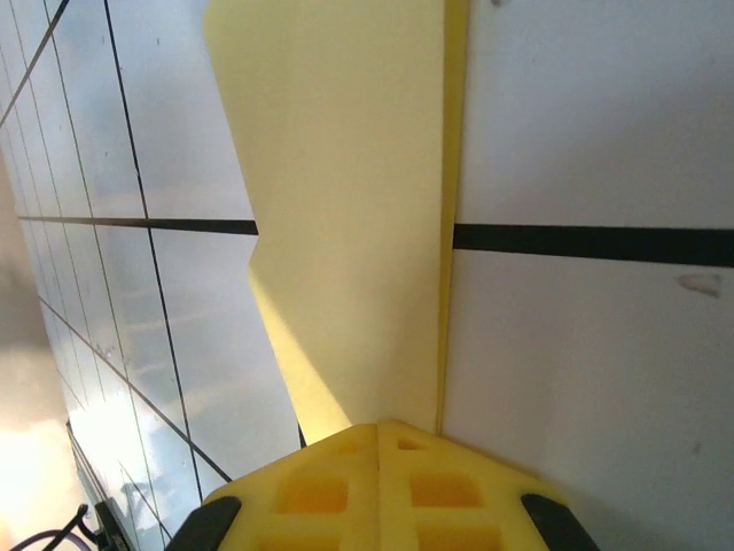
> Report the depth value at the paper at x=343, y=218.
About 3.4 inches
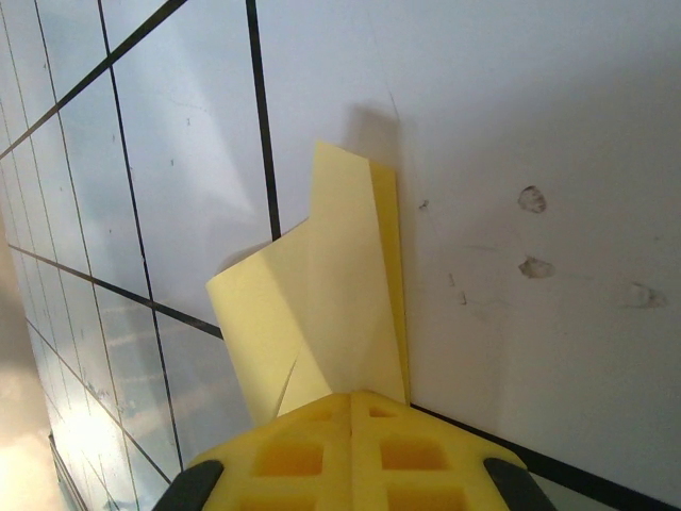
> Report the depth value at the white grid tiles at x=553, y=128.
About 2.2 inches
